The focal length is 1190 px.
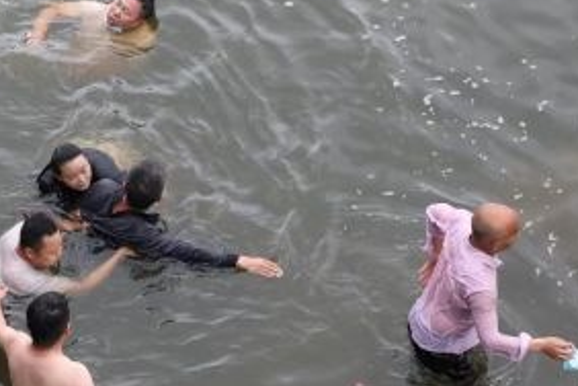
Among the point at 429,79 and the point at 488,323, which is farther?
the point at 429,79

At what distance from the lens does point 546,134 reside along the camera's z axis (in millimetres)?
11191

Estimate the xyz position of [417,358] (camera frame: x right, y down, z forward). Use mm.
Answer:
(952, 1235, 9011)

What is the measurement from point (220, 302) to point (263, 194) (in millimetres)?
1271

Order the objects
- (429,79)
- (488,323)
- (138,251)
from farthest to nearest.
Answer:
(429,79)
(138,251)
(488,323)

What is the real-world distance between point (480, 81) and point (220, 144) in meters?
2.66

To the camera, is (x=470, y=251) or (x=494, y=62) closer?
(x=470, y=251)

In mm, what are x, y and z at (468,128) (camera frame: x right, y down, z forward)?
(1631, -589, 11113)

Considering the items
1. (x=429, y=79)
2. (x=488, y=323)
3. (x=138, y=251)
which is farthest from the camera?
(x=429, y=79)

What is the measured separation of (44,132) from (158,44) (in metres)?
1.67

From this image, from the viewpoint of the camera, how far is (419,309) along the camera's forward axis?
28.4ft

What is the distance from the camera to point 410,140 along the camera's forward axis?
1093 cm

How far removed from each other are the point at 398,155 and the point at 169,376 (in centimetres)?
317

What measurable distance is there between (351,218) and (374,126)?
1.19 metres

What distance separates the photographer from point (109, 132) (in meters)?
10.8

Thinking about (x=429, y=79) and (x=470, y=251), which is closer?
(x=470, y=251)

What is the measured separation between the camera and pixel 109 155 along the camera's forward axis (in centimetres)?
1045

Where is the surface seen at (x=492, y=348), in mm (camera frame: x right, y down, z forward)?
(1318, 1007, 7881)

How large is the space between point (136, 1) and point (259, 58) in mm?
1328

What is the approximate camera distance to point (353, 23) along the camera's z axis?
12045 mm

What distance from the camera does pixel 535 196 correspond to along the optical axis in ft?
34.8

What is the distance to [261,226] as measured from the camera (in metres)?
10.1

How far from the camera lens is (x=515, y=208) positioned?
1045 centimetres
